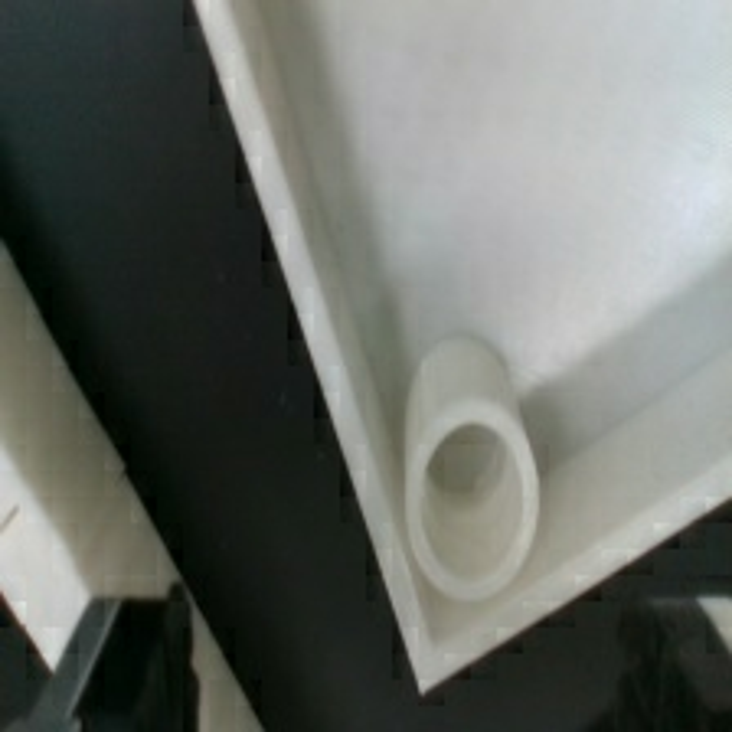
Is the round hollow socket at pixel column 475, row 498 narrow enough to fit between gripper fingers that open to 0.7 in? Format: JSON
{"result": false}
Vertically in the image, from the tray at pixel column 491, row 197 to the round hollow socket at pixel column 475, row 498: up or down? Format: JSON
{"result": "down"}
